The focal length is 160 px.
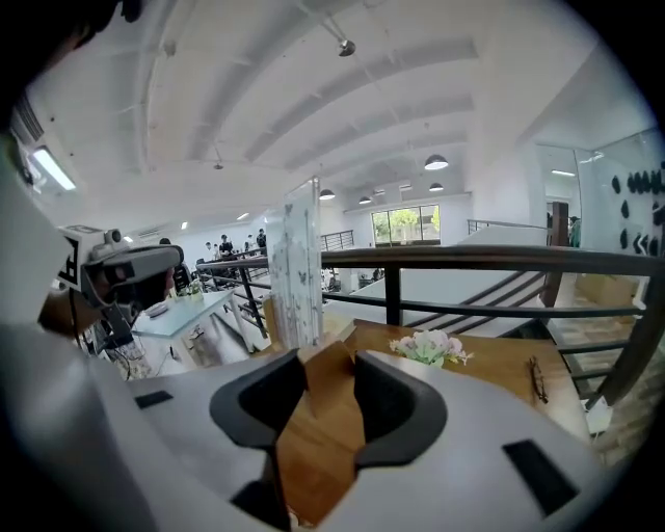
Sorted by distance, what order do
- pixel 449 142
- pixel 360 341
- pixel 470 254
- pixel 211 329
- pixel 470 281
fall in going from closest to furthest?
pixel 470 254
pixel 360 341
pixel 470 281
pixel 211 329
pixel 449 142

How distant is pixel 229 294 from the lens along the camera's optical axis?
1300mm

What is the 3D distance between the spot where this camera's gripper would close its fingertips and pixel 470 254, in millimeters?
529

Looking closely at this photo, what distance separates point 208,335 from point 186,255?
488.4 centimetres

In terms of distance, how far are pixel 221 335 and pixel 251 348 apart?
836mm

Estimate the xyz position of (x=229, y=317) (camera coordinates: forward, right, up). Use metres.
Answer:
(2.183, -1.653, -0.744)

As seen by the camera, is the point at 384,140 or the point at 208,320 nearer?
the point at 208,320

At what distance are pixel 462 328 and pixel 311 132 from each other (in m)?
4.897

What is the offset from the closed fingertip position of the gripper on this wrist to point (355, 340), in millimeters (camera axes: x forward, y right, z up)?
(421, 88, -194)

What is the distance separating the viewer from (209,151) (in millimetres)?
2424

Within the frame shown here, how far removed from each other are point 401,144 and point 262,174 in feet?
14.211

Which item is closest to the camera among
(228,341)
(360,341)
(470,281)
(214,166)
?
(360,341)

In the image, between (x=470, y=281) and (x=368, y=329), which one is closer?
(x=368, y=329)

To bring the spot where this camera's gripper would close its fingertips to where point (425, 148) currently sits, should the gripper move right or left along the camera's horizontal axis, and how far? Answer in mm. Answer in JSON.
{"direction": "right", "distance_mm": 2767}

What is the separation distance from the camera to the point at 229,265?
150.4cm

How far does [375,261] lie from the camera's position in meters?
0.583

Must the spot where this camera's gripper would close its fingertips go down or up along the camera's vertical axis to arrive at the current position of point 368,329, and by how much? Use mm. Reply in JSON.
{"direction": "down", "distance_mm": 173}

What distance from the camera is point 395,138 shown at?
340.9cm

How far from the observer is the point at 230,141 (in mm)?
2602

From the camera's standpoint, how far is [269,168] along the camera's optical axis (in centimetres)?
423.6

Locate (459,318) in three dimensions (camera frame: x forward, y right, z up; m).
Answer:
(1.581, 1.562, -0.588)

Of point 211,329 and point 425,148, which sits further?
point 425,148

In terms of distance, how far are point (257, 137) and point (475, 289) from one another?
16.247ft

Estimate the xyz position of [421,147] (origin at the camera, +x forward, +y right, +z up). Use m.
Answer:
(3.619, 2.654, 3.720)

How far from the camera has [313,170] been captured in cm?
481.6

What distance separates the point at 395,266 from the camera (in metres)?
0.552

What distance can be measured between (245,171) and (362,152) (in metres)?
3.575
